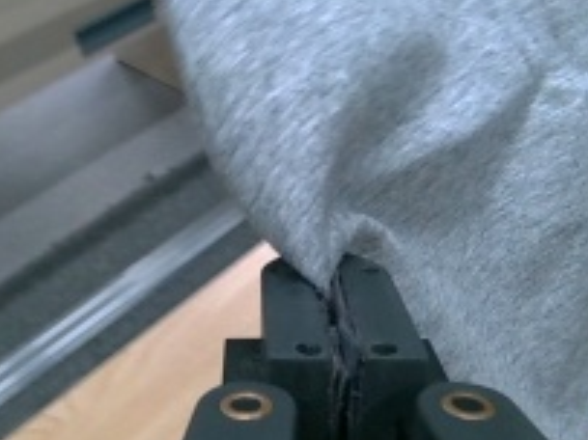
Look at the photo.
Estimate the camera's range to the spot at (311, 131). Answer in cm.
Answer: 9.8 centimeters.
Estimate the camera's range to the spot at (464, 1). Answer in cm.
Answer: 12.9 centimeters.
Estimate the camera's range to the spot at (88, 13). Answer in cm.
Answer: 136.2 centimeters.
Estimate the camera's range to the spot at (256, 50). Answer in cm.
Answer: 9.9 centimeters.
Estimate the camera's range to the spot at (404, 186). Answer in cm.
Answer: 11.9 centimeters.
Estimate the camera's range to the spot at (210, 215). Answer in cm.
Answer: 148.4 centimeters.
